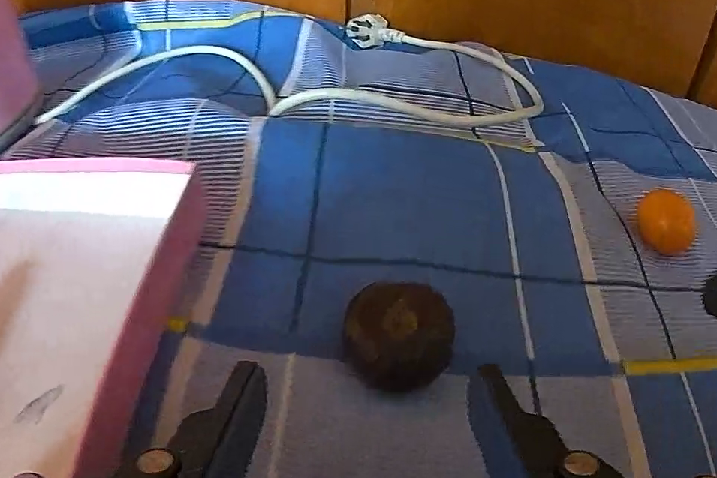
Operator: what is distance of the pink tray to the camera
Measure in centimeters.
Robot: about 17 cm
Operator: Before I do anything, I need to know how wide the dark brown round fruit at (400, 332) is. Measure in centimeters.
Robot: about 4 cm
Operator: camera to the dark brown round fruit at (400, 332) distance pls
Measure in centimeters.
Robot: about 15 cm
